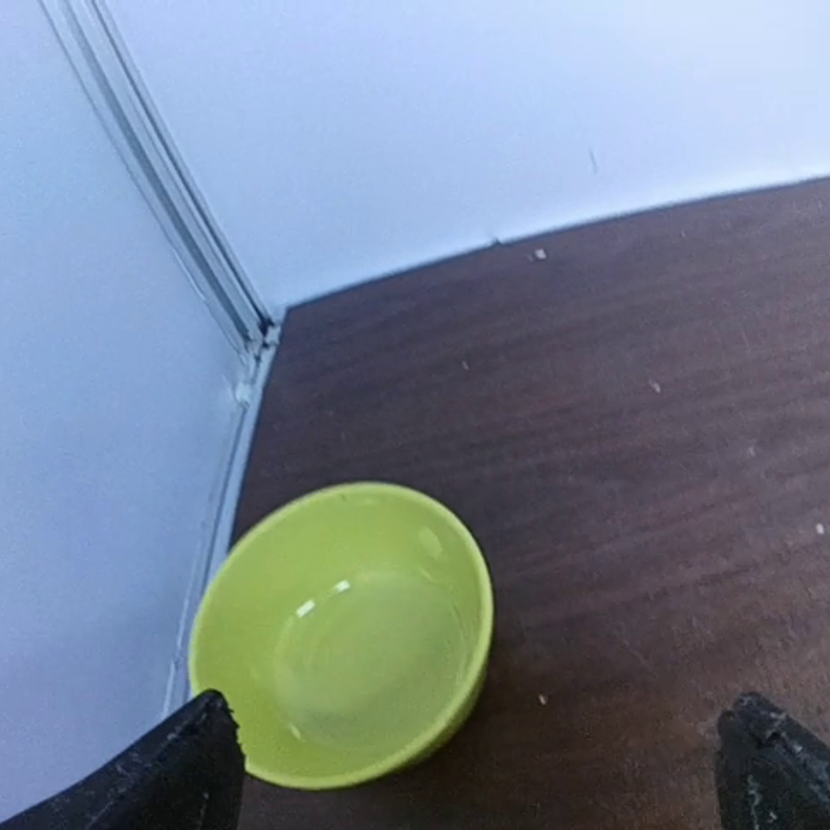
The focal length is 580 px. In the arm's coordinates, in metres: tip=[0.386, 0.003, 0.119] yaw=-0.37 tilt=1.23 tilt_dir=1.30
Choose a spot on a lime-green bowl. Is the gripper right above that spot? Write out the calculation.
Lime-green bowl: at (344, 632)
Going straight down, the gripper lands at: (562, 813)
Gap right in the picture ≈ -0.080 m
Gap up in the picture ≈ 0.071 m
Picture right, in the arm's axes = (cos(yaw), sin(yaw)) = (cos(-0.37), sin(-0.37)) = (0.932, -0.362)
Picture up, in the arm's axes = (-sin(yaw), cos(yaw)) = (0.362, 0.932)
Move = gap right × picture right + gap up × picture up = -0.080 × (0.932, -0.362) + 0.071 × (0.362, 0.932) = (-0.049, 0.095) m
Target = tip + move = (0.386, 0.003) + (-0.049, 0.095) = (0.337, 0.098) m
Distance to move = √((-0.049)² + 0.095²) = 0.107 m
Lined up (within 0.02 m)? 0.107 ≥ 0.02, so no
